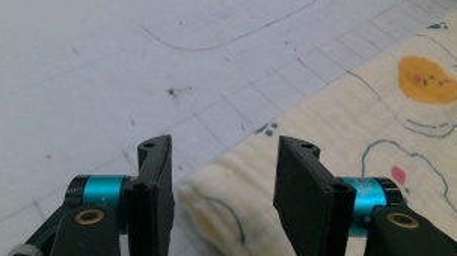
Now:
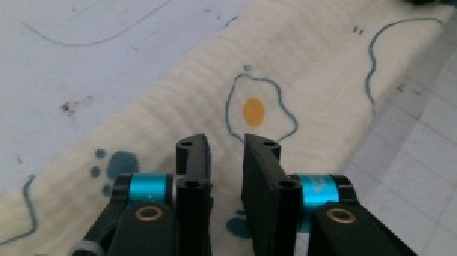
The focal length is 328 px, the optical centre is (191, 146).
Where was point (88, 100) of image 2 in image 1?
[189, 89]
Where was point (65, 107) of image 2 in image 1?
[170, 91]
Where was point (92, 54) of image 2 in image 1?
[194, 58]
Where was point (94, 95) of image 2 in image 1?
[193, 87]
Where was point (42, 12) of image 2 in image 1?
[156, 21]
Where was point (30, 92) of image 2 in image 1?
[144, 76]
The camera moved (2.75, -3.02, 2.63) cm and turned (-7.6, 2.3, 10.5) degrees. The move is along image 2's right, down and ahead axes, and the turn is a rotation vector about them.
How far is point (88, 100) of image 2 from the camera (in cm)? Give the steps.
In image 1: (189, 89)
Lens distortion: small
Corrected for the turn = (189, 89) rotated by (7.6, -2.3, -10.5) degrees = (161, 46)
Disparity in x = 161 - 88 = 73 px
Pixels from centre = 161 - 191 = -30 px
Depth = (focal length * move right - pixels from centre * move ahead) / disparity = (328 * 2.75 - (-30) * 2.63) / 73 = (902 - (-78.9)) / 73 = 980.9 / 73 = 13.4 cm
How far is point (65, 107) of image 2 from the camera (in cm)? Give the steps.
In image 1: (170, 91)
Lens distortion: small
Corrected for the turn = (170, 91) rotated by (7.6, -2.3, -10.5) degrees = (142, 51)
Disparity in x = 142 - 65 = 77 px
Pixels from centre = 142 - 191 = -49 px
Depth = (focal length * move right - pixels from centre * move ahead) / disparity = (328 * 2.75 - (-49) * 2.63) / 77 = (902 - (-128.87)) / 77 = 1030.87 / 77 = 13.4 cm
